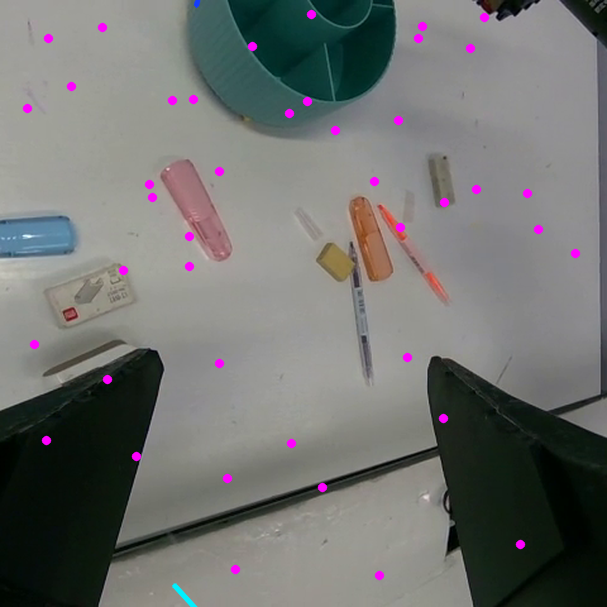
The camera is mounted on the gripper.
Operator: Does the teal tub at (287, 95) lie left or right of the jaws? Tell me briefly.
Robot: Hmm, left.
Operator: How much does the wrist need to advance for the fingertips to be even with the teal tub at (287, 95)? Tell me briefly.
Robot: Approx. 258 mm.
